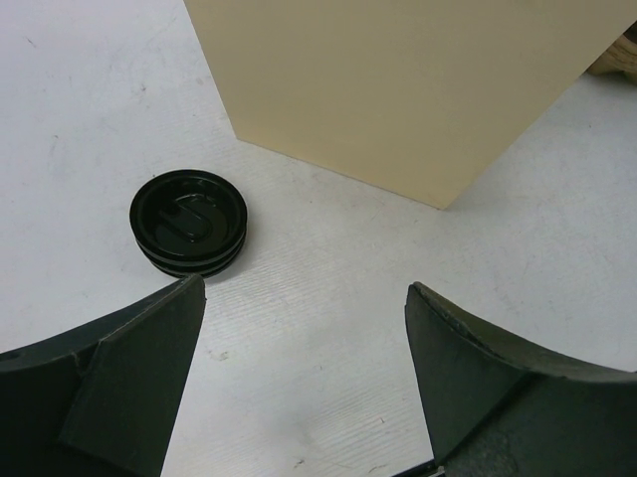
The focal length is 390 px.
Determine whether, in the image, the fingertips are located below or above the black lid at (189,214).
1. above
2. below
2
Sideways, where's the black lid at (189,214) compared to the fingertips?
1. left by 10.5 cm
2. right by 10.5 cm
1
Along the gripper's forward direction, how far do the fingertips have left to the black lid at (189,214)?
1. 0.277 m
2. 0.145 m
2
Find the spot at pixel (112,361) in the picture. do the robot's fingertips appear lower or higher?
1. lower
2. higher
2
